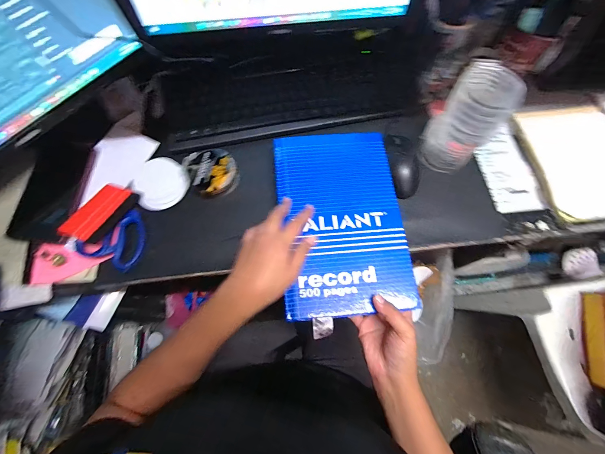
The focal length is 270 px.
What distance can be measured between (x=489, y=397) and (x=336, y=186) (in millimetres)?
1052

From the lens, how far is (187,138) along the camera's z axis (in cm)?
47.5

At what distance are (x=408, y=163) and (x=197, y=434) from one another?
446mm

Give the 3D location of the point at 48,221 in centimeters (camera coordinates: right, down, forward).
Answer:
(-48.6, -1.1, 52.4)

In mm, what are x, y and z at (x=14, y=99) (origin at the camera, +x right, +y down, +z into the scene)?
(-379, -167, 360)

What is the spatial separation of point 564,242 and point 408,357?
968 mm

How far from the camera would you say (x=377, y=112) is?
0.500 metres

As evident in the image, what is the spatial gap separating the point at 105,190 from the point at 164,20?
0.930 ft

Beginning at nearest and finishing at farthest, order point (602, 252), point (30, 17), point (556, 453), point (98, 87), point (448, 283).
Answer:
point (30, 17), point (98, 87), point (448, 283), point (556, 453), point (602, 252)

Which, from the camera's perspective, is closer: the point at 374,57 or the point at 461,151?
the point at 461,151

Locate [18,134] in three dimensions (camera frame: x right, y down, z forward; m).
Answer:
(-0.388, -0.126, 0.375)

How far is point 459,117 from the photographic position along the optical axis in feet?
1.299

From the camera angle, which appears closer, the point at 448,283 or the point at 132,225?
the point at 132,225

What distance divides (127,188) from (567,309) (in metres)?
0.981

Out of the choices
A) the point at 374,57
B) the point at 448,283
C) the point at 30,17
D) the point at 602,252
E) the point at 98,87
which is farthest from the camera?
the point at 602,252

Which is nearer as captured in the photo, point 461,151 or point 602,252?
point 461,151

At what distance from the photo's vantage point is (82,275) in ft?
1.349

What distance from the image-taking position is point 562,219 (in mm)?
430

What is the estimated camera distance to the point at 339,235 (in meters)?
0.387

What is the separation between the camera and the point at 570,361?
640mm

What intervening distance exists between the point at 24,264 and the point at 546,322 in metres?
1.029

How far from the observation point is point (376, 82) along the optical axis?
506 millimetres

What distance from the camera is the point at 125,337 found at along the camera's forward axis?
32.73 inches
